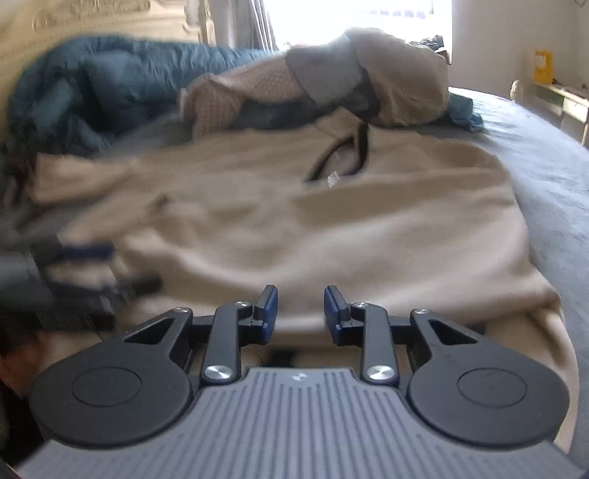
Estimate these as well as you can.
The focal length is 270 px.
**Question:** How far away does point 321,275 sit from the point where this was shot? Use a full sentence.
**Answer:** Seen from the camera, point 321,275 lies at a depth of 190mm.

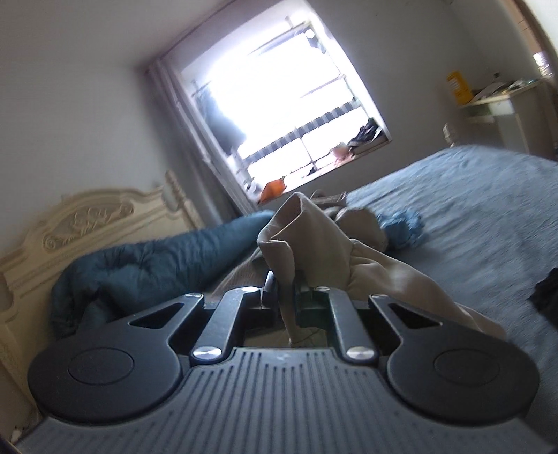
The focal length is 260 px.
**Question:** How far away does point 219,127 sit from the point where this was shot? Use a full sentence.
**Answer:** Seen from the camera, point 219,127 lies at a depth of 2585mm.

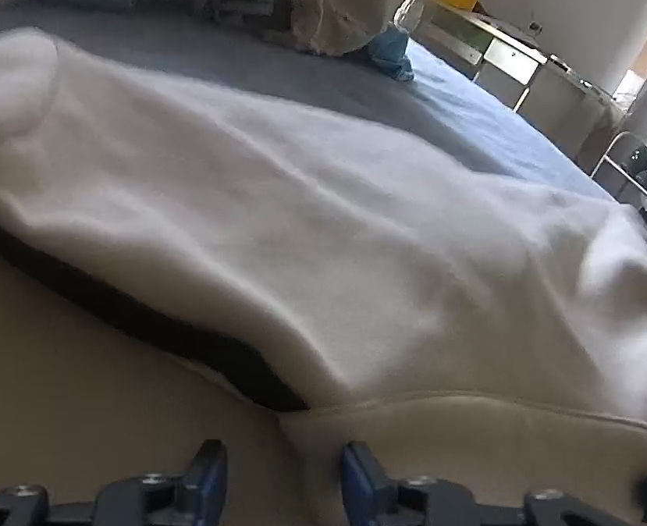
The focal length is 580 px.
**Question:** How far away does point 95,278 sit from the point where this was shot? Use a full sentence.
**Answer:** Seen from the camera, point 95,278 lies at a depth of 147mm.

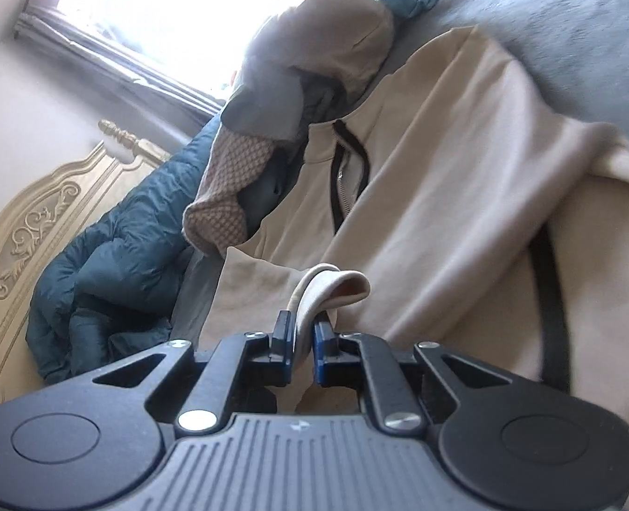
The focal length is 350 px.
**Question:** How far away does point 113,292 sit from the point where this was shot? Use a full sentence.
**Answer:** Seen from the camera, point 113,292 lies at a depth of 878mm.

